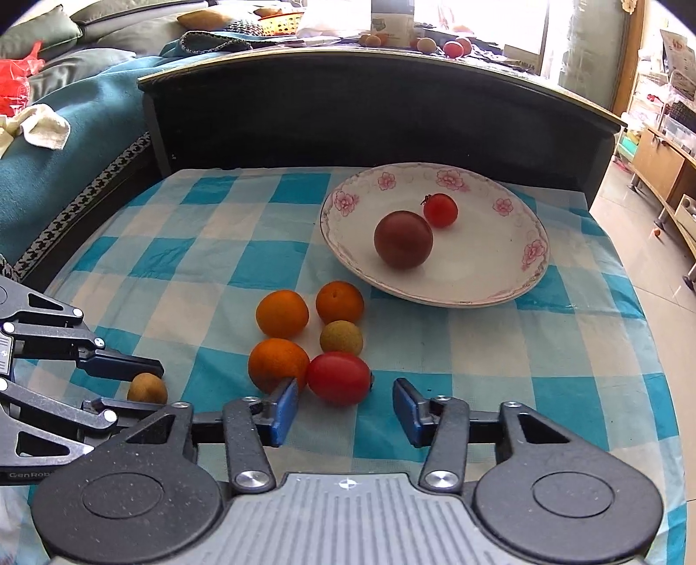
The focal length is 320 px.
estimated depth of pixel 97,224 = 37 centimeters.
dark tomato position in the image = 403,246
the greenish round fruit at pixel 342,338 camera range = 19 centimeters.
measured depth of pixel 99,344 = 15 centimeters.
